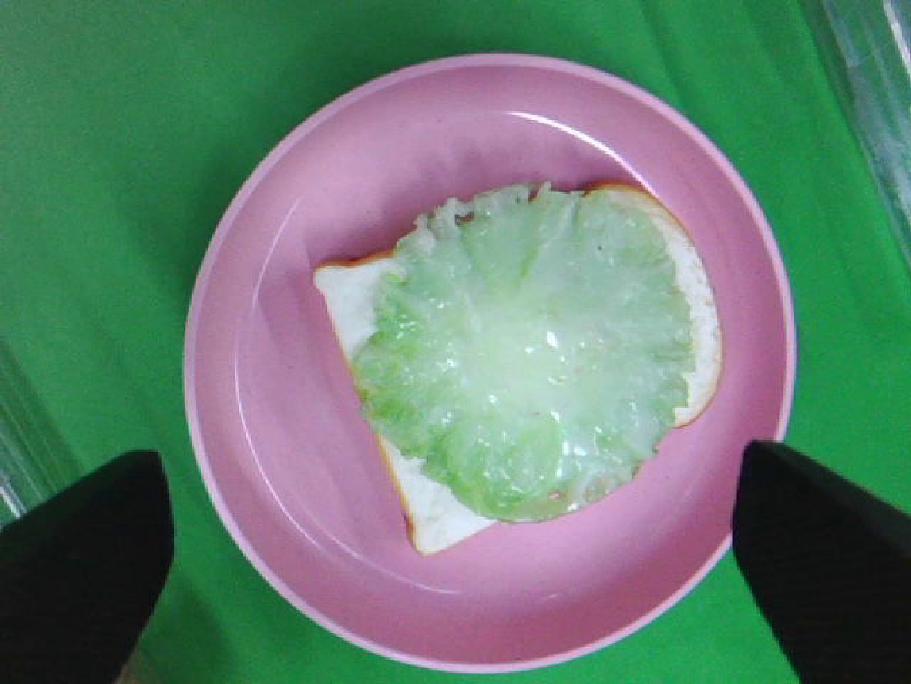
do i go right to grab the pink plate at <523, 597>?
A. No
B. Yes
B. Yes
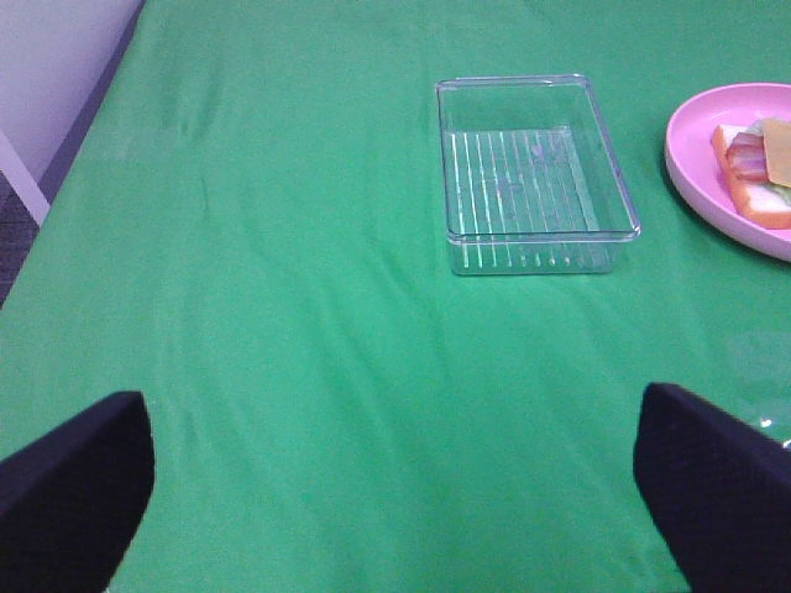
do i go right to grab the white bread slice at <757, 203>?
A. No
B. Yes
B. Yes
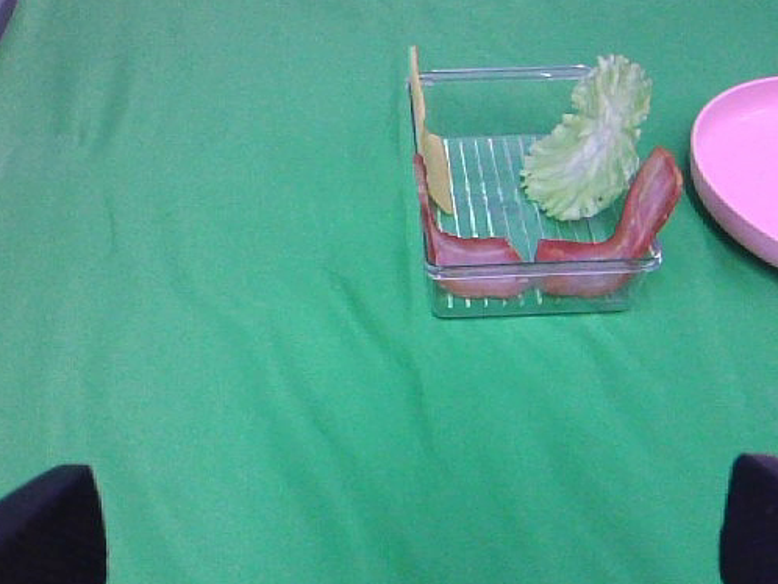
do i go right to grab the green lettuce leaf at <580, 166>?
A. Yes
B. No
A. Yes
